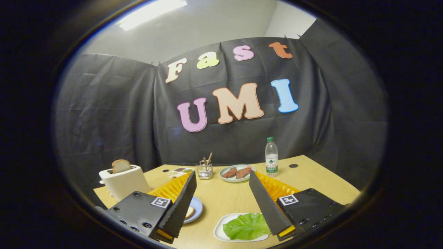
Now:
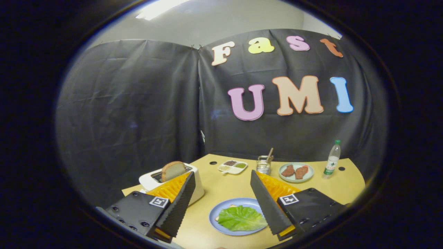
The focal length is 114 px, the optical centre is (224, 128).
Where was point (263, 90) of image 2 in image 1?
[205, 102]
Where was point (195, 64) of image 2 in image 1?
[152, 81]
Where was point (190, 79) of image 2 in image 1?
[146, 95]
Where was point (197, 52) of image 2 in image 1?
[155, 69]
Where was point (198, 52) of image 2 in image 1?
[156, 69]
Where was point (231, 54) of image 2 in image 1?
[182, 70]
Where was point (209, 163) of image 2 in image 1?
[163, 171]
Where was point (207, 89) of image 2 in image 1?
[160, 105]
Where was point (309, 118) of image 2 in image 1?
[251, 123]
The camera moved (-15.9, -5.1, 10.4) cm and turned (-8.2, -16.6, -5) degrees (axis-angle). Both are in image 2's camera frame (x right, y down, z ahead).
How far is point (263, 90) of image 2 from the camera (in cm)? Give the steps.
Match in image 1: (205, 102)
Lens distortion: too large to triangulate
Estimated depth ≈ 77.6 cm
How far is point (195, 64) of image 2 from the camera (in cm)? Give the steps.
Match in image 1: (152, 81)
Lens distortion: too large to triangulate
Estimated depth ≈ 102.3 cm
